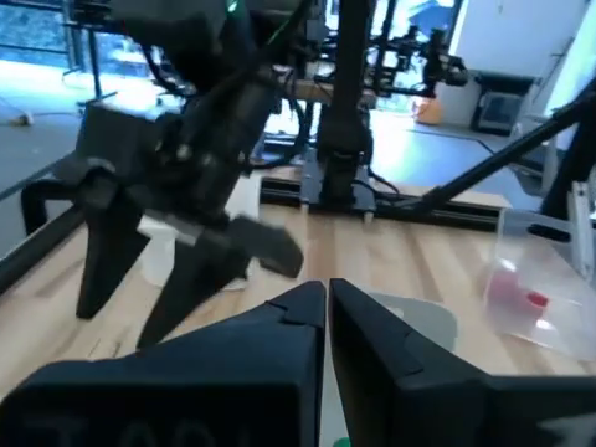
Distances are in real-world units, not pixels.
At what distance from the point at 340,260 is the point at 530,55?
4695mm

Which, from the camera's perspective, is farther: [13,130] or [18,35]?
[18,35]

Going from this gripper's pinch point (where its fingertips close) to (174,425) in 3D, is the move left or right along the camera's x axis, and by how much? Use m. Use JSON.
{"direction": "left", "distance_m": 0.019}

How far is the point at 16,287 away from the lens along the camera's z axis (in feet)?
1.399

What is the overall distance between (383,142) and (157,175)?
11.962 ft

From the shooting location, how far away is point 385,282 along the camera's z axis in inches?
20.73

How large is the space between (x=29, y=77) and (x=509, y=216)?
16.575ft

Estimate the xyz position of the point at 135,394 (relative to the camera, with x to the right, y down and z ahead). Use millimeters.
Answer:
(-14, 15, 34)

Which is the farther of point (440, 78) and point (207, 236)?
point (440, 78)

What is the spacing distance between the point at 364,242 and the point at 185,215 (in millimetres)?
389

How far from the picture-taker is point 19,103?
3.643 metres

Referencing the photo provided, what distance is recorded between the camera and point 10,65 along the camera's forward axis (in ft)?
13.868

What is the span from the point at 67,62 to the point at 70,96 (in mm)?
464

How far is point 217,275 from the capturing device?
26.4 cm

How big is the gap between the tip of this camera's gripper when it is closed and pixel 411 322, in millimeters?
283

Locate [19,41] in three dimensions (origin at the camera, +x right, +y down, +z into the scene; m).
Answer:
(-2.896, -1.891, 4.082)

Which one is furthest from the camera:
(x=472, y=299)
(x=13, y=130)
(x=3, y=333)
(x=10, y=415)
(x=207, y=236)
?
(x=13, y=130)

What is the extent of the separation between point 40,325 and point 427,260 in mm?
488

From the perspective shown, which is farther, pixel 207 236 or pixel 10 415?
pixel 207 236

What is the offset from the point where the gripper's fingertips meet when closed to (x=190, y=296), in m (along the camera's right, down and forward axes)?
(-0.075, 0.025, 0.141)

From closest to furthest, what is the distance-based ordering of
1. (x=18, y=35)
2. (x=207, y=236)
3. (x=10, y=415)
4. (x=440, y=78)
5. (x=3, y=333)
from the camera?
(x=10, y=415) < (x=207, y=236) < (x=3, y=333) < (x=440, y=78) < (x=18, y=35)

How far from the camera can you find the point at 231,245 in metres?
0.242

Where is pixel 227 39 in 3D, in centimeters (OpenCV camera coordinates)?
(-4.0, -10.5, 22.9)

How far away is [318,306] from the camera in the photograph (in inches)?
3.39

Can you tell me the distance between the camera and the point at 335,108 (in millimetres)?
606

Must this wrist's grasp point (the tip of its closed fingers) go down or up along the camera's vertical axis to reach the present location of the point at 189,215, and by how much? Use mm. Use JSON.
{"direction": "up", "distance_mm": 26}

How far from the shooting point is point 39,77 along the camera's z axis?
13.897 ft
